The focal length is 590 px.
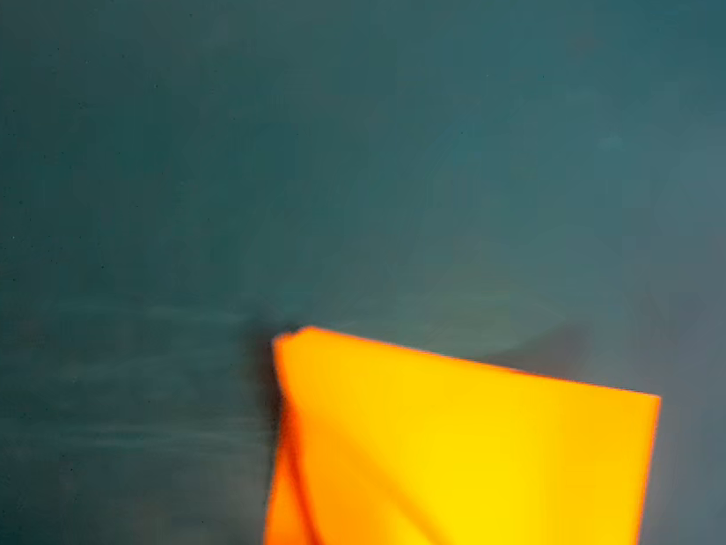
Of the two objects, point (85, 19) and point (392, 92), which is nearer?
point (85, 19)

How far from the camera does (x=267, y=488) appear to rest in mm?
101

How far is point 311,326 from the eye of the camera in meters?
0.107

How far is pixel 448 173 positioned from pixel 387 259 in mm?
22

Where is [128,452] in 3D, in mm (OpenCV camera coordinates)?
(-34, 25, 89)

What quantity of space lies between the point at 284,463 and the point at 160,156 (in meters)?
0.049

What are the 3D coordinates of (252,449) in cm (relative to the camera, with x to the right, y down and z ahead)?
(-1.8, 2.8, 10.0)

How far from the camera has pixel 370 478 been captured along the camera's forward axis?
107mm

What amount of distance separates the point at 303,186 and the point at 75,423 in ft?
0.160

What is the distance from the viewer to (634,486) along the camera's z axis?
14.0 centimetres

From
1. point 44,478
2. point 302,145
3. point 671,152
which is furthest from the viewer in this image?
point 671,152

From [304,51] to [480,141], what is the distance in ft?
0.137

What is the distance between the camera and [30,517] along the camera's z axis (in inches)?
3.24

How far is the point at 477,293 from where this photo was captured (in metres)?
0.130

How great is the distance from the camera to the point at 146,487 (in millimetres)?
90

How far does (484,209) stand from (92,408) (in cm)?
8.4

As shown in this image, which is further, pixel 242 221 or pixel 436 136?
pixel 436 136

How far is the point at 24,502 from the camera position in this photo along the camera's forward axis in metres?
0.082

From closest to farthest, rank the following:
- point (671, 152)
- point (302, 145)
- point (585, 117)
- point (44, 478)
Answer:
point (44, 478) → point (302, 145) → point (585, 117) → point (671, 152)

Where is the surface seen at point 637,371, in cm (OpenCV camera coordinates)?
(8.5, 2.8, 17.0)

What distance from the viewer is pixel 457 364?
0.120m

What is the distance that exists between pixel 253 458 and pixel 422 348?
4.0cm
